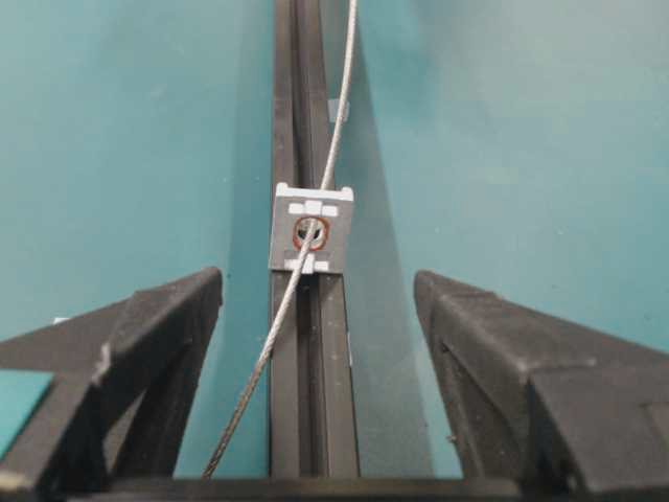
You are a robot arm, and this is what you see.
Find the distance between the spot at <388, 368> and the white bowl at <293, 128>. not found
Does the photo show a metal fitting? yep
